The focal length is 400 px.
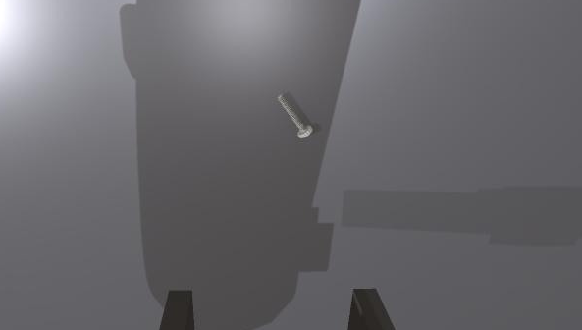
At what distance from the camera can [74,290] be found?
0.215 meters

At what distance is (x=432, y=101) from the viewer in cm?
19.4

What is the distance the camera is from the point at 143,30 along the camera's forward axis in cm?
16.3

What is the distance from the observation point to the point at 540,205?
229mm

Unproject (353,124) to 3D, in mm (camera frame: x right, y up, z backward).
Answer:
(29, 19, -194)

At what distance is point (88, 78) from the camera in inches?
6.59

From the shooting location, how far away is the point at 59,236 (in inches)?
7.83

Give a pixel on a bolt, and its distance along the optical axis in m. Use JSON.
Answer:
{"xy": [294, 117], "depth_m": 0.183}

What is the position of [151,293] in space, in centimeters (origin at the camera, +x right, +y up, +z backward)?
(-8.2, -7.5, -22.3)

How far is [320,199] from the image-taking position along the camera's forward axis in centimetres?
21.0

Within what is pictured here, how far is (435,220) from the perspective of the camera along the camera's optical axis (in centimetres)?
22.4
